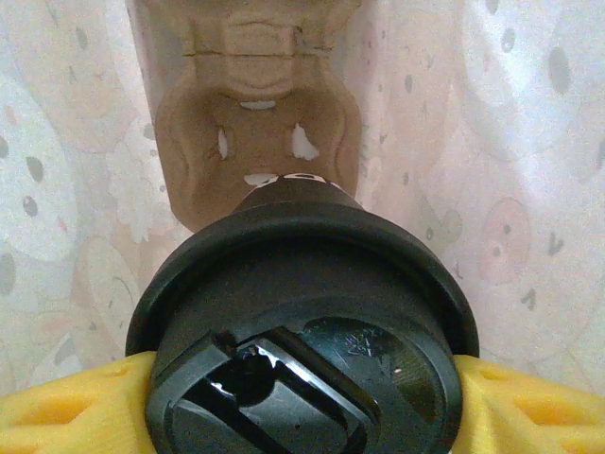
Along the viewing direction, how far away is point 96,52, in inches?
5.4 inches.
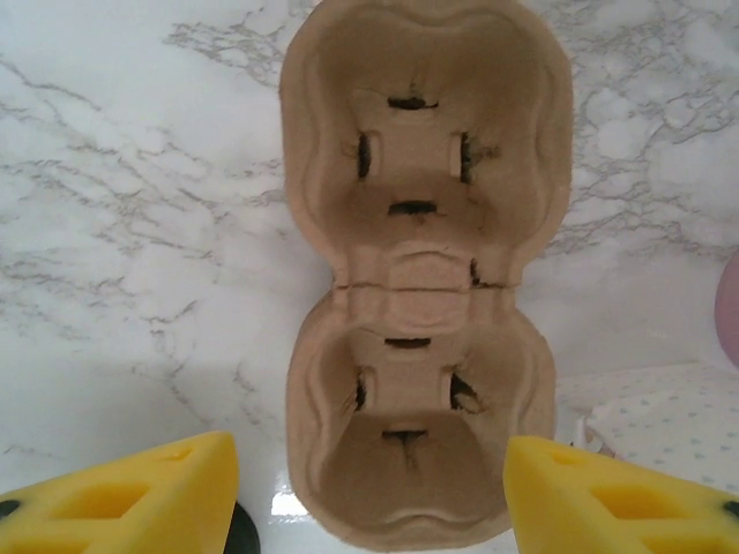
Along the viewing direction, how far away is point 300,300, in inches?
9.9 inches.
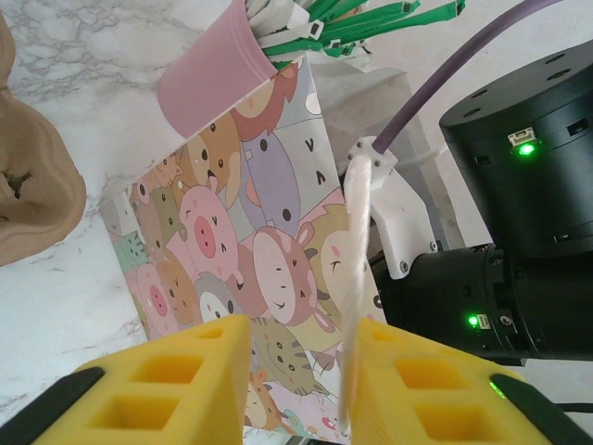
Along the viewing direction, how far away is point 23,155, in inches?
10.0 inches.
